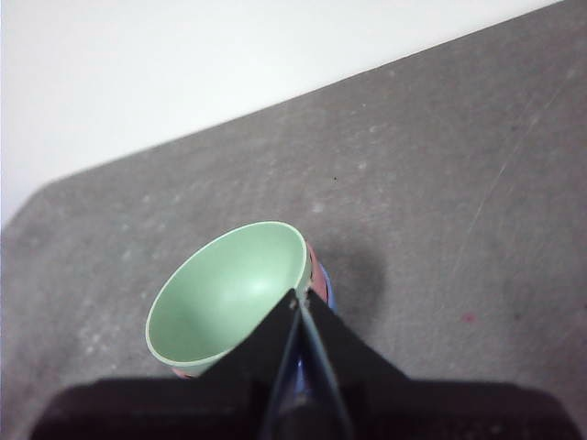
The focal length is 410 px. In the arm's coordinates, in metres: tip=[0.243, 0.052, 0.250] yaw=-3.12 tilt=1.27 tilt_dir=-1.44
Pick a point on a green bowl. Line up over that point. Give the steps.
Green bowl: pixel (226, 293)
Spot straight below the gripper: below the image
Gap right in the image ≈ -0.132 m
Gap up in the image ≈ 0.169 m
Image right, in the arm's axes = (cos(yaw), sin(yaw)) = (cos(-3.12), sin(-3.12)) = (-1.000, -0.022)
Image up, in the arm's axes = (-sin(yaw), cos(yaw)) = (0.022, -1.000)
Move = gap right × image right + gap up × image up = -0.132 × (-1.000, -0.022) + 0.169 × (0.022, -1.000) = (0.136, -0.166) m
Target = tip + move = (0.243, 0.052) + (0.136, -0.166) = (0.379, -0.114) m
Length of the move = √(0.136² + (-0.166)²) = 0.215 m
Lined up already (within 0.02 m)? 0.215 ≥ 0.02, so no
